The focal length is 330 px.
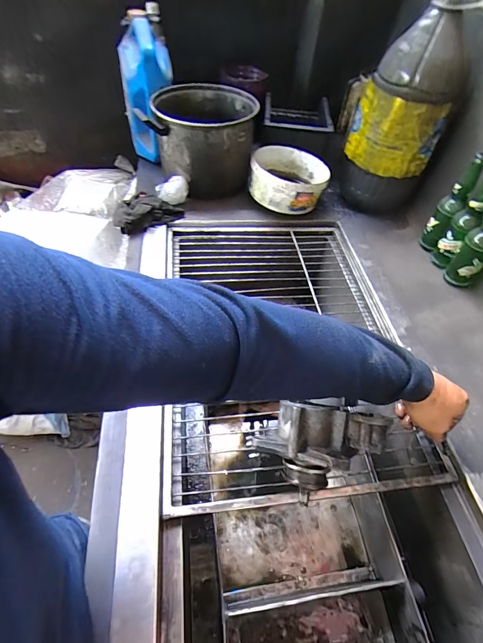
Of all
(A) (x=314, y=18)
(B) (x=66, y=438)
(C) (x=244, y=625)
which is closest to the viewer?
(C) (x=244, y=625)

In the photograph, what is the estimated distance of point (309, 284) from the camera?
0.75 metres

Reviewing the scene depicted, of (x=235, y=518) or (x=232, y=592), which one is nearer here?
(x=232, y=592)

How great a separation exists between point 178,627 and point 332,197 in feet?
3.08

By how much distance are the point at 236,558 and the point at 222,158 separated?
0.83 meters

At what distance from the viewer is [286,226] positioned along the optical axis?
849 millimetres

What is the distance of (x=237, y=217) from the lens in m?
0.84

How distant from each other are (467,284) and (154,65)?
0.89 meters

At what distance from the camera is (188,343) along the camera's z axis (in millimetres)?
231

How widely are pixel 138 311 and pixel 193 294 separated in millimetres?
57

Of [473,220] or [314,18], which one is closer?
[473,220]

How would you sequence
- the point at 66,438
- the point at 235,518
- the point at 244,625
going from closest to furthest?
the point at 244,625, the point at 235,518, the point at 66,438

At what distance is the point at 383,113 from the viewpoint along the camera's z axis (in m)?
0.72

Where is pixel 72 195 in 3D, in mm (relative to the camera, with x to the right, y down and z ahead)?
(-612, -454, 1202)

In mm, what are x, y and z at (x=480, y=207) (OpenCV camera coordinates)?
(466, -223, 650)

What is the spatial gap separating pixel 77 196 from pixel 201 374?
3.943 ft

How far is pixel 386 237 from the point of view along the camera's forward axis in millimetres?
830

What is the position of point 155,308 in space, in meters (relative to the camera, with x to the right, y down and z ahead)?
(-0.057, -0.009, 0.221)

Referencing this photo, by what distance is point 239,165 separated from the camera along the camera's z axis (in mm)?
854

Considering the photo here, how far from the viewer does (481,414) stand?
551mm

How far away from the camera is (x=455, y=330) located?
64.5 cm

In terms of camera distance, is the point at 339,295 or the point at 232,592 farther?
the point at 339,295

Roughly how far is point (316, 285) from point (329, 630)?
607 mm
